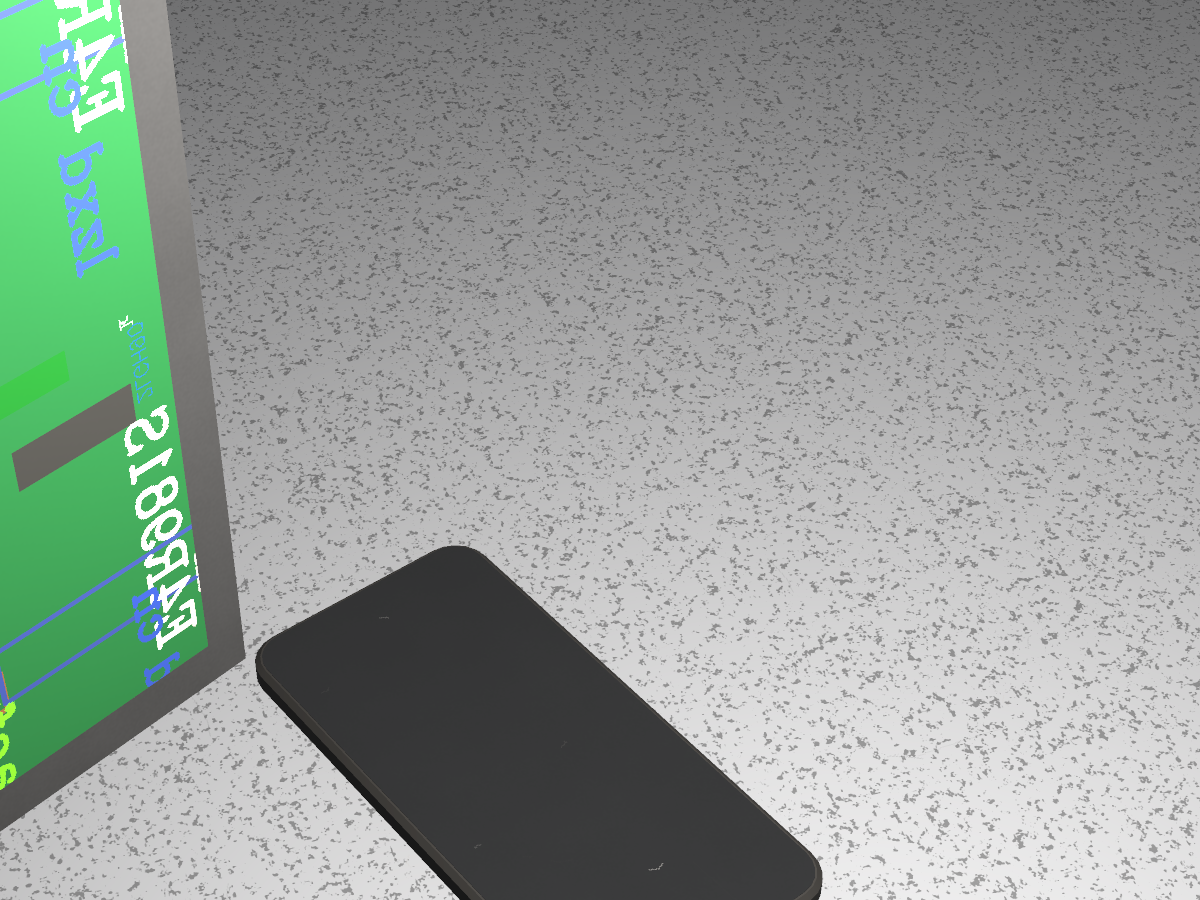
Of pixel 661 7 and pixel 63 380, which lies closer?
pixel 63 380

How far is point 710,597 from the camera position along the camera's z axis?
2.059ft

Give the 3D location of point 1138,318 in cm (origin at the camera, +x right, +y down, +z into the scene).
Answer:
(17.7, -4.3, 72.8)

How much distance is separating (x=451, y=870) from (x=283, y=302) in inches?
9.58

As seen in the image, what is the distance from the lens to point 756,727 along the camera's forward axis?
1.942 feet

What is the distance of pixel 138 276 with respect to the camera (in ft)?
1.221

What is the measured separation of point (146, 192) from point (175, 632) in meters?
0.099

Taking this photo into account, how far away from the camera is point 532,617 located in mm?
609

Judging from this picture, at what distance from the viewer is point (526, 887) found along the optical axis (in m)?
0.541

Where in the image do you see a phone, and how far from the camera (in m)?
(518,748), 0.574 m

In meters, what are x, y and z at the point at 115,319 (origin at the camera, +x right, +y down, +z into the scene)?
(-0.082, -0.022, 0.373)

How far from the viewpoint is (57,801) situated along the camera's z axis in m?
0.568

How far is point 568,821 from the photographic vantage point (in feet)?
1.825

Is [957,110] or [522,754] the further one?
[957,110]

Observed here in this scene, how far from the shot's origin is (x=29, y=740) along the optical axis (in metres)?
0.408

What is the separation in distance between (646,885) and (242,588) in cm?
15.5

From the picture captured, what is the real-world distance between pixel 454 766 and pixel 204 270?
0.237 m

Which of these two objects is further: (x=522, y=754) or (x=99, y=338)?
(x=522, y=754)
